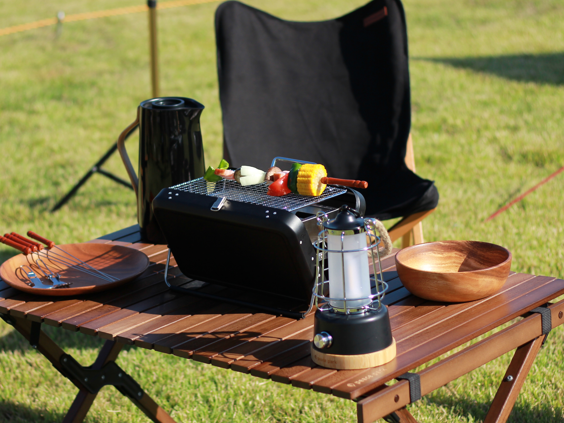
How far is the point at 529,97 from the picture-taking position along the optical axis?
240 inches

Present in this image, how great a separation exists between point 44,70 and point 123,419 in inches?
210

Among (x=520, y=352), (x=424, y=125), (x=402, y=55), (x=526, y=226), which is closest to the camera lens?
(x=520, y=352)

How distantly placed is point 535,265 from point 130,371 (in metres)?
1.77

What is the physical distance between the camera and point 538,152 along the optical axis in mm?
4967

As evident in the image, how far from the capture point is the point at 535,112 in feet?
18.8

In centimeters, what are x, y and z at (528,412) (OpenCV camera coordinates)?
(76, 62, 262)

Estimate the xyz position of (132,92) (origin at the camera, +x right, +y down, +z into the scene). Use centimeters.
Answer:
(-122, -97, 666)

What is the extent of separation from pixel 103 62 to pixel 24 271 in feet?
19.3

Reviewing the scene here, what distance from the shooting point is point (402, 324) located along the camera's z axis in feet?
5.93

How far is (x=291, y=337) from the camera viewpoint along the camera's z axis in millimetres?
1768

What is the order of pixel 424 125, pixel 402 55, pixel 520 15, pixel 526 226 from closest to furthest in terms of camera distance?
pixel 402 55 < pixel 526 226 < pixel 424 125 < pixel 520 15

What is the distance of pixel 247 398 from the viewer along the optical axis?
2.73 metres

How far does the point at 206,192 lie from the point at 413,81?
490 cm

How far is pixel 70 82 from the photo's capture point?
6.96 m

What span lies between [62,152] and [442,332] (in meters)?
3.98

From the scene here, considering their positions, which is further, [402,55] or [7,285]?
[402,55]

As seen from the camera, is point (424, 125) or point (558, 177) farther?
point (424, 125)

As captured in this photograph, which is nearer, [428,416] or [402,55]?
[428,416]

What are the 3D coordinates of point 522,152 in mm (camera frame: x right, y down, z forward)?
(1434, -356, 4994)

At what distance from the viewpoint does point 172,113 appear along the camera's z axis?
231 cm

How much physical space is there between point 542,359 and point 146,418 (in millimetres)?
1359

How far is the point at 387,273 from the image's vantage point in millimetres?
2125
